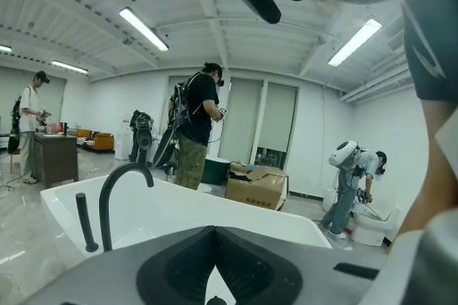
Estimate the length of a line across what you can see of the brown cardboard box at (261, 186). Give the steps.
True span: about 83.7 cm
Edge pixels: (226, 180), (286, 191)
Span in the image = sqrt((286 - 226)^2 + (191 - 180)^2) = 61 px
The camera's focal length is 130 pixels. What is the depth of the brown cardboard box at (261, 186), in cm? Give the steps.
Distance from the camera = focal length * true span / span in the image = 130 * 83.7 / 61 = 178.4 cm
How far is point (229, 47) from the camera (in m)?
2.407
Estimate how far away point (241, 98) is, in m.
3.195
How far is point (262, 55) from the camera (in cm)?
244.9
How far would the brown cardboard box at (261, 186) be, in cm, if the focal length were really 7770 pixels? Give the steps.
Distance from the camera = focal length * true span / span in the image = 7770 * 83.7 / 61 = 10661.5 cm
